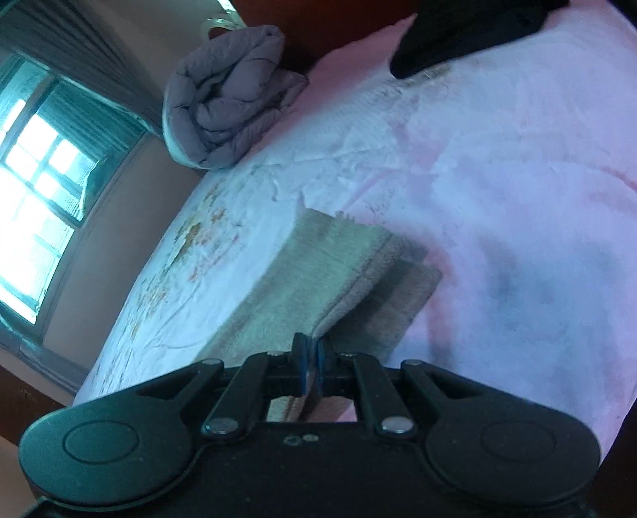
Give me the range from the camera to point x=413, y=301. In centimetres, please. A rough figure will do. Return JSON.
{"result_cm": 17}
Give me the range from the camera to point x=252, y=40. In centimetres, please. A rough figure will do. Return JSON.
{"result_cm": 64}
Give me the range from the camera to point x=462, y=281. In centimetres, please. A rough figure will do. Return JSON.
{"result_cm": 16}
